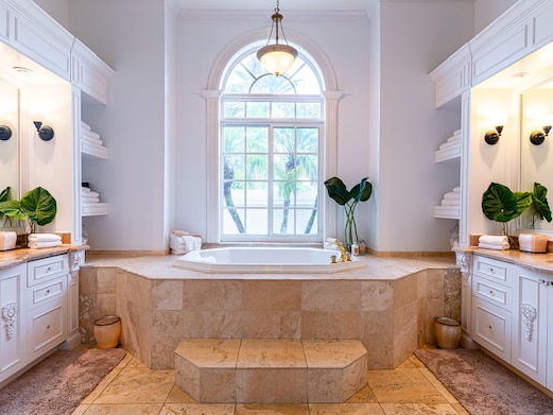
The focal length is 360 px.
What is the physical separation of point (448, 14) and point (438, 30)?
0.19 metres

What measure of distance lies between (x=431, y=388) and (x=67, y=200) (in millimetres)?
3017

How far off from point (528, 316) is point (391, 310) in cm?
82

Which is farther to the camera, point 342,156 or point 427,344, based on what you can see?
point 342,156

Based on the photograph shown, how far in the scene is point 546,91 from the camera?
2.74m

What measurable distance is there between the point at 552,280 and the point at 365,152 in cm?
227

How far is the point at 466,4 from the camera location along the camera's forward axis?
365 centimetres

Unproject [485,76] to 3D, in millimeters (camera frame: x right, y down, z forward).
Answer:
(1612, -1006, 2806)

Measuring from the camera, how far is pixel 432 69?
143 inches

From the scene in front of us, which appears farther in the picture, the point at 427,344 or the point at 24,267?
the point at 427,344

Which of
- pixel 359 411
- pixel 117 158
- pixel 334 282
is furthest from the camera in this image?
pixel 117 158

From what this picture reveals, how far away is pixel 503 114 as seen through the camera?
2.98 m

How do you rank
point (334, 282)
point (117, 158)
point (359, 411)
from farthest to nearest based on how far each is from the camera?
point (117, 158), point (334, 282), point (359, 411)

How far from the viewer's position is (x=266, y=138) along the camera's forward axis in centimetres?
417

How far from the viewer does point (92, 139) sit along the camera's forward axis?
3.36 metres

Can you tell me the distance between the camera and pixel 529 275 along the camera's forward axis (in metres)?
2.29

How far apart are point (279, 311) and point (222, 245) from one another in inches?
65.8

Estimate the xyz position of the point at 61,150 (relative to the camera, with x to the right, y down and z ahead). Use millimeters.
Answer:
(-1744, -463, 2935)

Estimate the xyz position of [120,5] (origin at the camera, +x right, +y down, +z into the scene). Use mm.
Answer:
(-1551, -2003, 3617)

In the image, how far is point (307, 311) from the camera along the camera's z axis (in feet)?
8.29

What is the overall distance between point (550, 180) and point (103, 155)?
3.82 metres

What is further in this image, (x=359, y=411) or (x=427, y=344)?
(x=427, y=344)

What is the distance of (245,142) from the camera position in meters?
4.17
